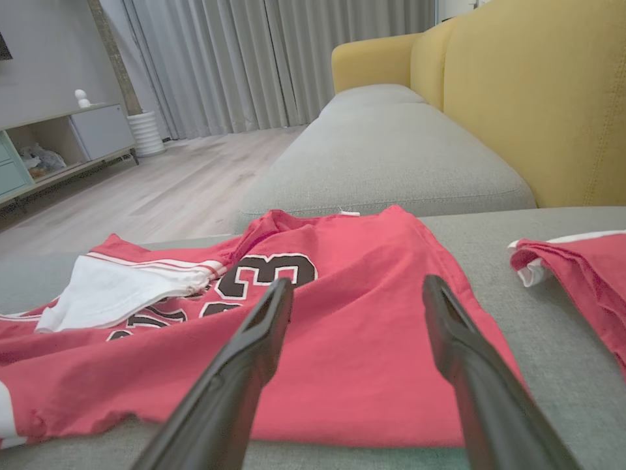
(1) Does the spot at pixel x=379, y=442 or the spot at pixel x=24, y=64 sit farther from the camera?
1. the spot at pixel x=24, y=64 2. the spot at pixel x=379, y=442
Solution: 1
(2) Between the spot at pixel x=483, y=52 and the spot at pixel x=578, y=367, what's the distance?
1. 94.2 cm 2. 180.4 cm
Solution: 1
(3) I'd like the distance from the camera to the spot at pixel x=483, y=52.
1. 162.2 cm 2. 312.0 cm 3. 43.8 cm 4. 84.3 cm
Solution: 4
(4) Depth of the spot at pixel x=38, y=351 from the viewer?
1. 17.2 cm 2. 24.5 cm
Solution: 2
